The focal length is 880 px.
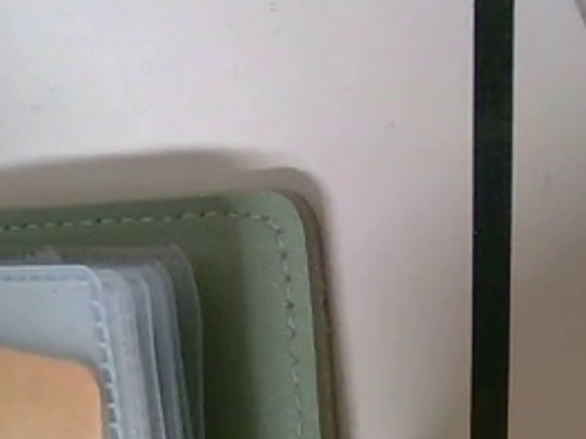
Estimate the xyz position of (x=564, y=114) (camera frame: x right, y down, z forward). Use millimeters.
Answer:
(25, -9, 78)

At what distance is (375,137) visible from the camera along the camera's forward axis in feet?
0.291

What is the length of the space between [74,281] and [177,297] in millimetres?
11

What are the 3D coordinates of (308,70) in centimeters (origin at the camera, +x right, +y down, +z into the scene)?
(0.2, -1.5, 9.2)

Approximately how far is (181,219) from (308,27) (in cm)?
2.7

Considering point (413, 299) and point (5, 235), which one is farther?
point (5, 235)

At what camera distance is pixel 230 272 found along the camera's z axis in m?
0.099

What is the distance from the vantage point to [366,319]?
0.302 feet

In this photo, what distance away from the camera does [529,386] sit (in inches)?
3.27

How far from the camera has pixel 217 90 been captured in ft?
0.324

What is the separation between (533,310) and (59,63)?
2.56 inches

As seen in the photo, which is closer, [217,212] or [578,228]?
[578,228]

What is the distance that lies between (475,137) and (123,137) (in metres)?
0.044

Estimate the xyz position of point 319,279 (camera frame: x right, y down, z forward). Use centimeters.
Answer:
(0.3, 0.7, 9.5)

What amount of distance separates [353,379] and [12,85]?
0.058 meters

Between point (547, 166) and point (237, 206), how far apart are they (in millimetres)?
35

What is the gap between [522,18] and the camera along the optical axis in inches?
3.13

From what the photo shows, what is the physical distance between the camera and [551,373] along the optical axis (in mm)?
82

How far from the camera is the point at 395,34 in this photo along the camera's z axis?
0.086m

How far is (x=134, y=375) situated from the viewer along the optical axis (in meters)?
0.087

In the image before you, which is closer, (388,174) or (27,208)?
(388,174)
